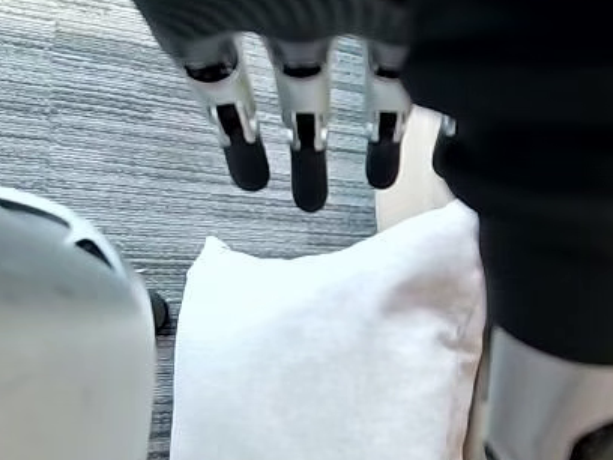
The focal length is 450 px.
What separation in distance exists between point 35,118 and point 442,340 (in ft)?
1.744

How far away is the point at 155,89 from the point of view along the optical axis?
0.624 m

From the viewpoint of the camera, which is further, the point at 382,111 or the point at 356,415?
the point at 356,415

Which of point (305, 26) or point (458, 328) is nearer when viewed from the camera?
point (305, 26)

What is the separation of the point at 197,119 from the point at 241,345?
347 millimetres

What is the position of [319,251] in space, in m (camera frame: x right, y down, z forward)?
(0.019, 0.031, 0.643)

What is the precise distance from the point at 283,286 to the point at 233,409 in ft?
0.393

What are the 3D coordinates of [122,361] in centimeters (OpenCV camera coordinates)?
(-7.6, 5.5, 19.3)

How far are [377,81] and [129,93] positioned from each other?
536mm

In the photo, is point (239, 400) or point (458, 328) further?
point (239, 400)

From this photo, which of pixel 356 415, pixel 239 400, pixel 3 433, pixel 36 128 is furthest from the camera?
pixel 36 128

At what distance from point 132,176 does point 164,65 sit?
0.154 m

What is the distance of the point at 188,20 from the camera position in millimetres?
85

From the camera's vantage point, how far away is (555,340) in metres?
0.059

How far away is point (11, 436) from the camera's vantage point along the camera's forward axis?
0.126 m

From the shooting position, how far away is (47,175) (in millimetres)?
569

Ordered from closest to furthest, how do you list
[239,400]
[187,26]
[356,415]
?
[187,26], [356,415], [239,400]

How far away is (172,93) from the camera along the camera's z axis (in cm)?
62.8

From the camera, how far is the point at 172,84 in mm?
630

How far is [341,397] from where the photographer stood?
0.321 metres

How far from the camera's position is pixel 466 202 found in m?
0.064

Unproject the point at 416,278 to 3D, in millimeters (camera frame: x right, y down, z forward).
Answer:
(78, 34, 312)

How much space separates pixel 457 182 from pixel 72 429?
149mm
